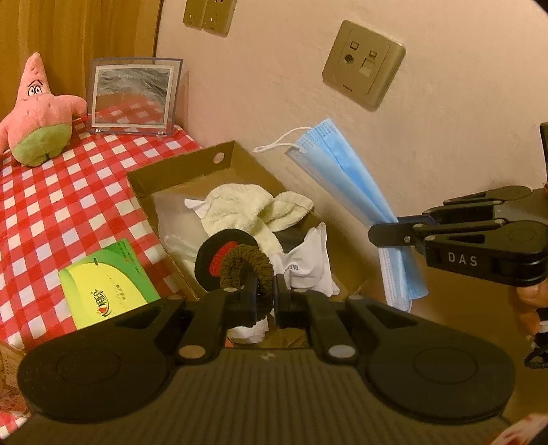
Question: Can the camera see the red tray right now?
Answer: nope

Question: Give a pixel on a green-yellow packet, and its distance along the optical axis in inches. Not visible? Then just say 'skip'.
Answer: 107,284, 8.4 inches

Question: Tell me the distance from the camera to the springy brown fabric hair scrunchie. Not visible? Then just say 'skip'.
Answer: about 6.4 inches

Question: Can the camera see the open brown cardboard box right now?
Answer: yep

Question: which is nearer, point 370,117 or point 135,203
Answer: point 370,117

